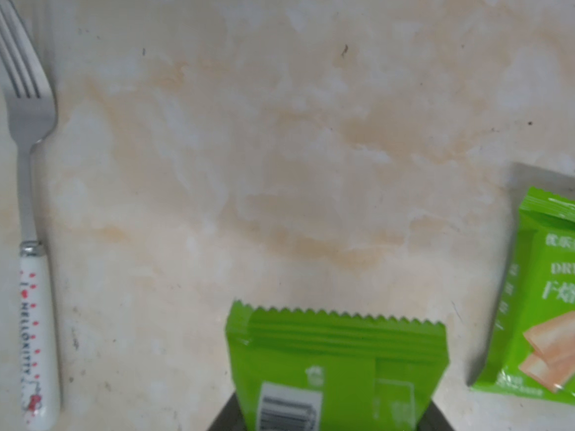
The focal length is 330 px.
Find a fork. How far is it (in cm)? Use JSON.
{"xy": [30, 101], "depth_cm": 14.6}
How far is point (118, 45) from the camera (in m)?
0.143
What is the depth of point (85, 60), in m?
0.145
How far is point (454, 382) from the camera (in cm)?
15.0
